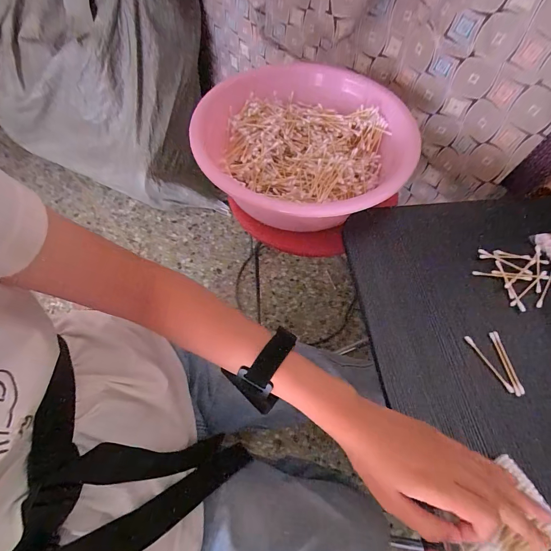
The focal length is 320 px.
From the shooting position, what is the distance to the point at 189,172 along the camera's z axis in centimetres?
103.9

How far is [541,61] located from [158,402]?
69.5 cm

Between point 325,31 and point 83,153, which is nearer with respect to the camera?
point 325,31

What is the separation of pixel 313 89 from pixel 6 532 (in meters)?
0.733

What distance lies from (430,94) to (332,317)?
1.883 feet

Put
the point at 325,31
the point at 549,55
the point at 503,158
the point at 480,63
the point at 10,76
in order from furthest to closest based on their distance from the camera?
the point at 10,76, the point at 325,31, the point at 503,158, the point at 480,63, the point at 549,55

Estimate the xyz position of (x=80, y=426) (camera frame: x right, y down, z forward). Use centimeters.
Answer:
(-18.0, 13.9, 29.3)

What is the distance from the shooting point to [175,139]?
95.4cm

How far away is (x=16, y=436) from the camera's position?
0.215 metres

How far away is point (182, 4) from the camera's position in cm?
78.8

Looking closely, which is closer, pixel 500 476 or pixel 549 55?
pixel 500 476

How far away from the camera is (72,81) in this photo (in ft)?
2.597

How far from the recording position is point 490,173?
1.994 ft

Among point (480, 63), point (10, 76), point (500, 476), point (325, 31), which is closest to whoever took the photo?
point (500, 476)

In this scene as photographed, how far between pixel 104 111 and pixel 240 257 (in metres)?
0.540

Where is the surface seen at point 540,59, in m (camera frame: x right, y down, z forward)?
(0.388, -0.315, 0.464)

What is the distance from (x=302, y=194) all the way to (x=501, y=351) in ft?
1.110

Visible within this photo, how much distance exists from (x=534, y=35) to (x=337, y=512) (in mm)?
750

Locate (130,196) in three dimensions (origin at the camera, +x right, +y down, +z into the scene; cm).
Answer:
(-49.4, -26.9, 108.1)

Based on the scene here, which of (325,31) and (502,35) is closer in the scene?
(502,35)

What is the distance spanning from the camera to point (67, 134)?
2.980 ft

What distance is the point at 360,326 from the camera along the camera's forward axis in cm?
89.4

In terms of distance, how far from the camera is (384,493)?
253 mm
